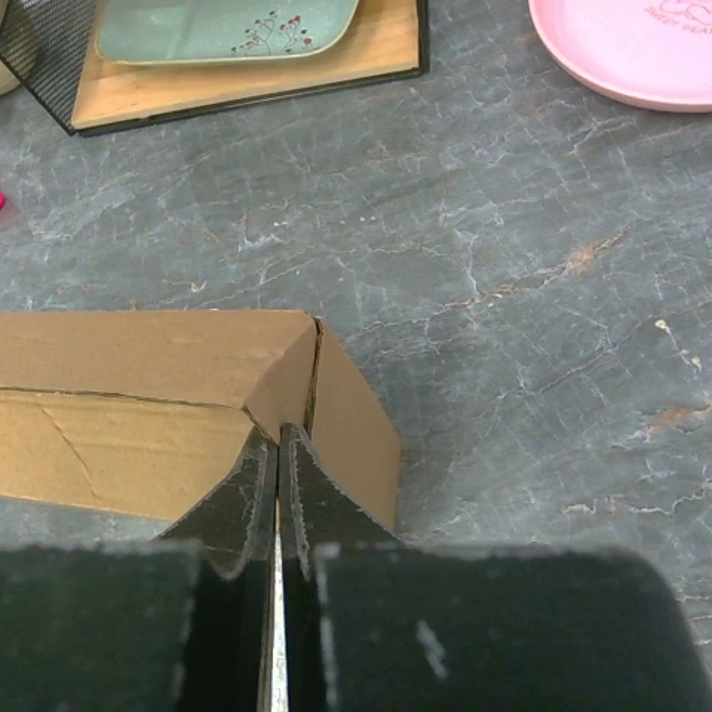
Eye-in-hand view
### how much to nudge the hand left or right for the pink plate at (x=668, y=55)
235 millimeters to the right.

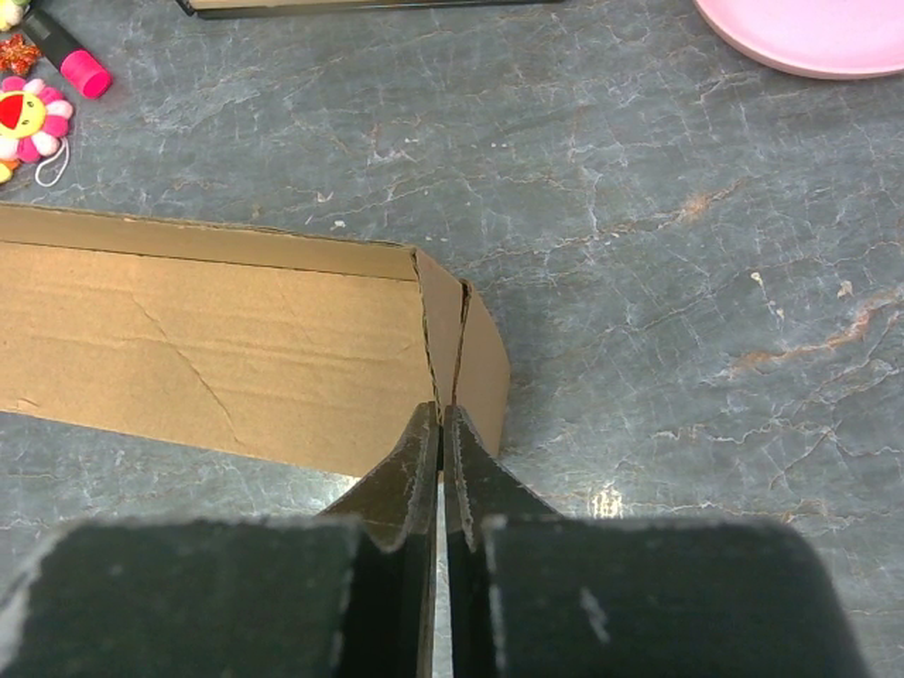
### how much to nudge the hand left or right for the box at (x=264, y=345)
56 millimeters to the left.

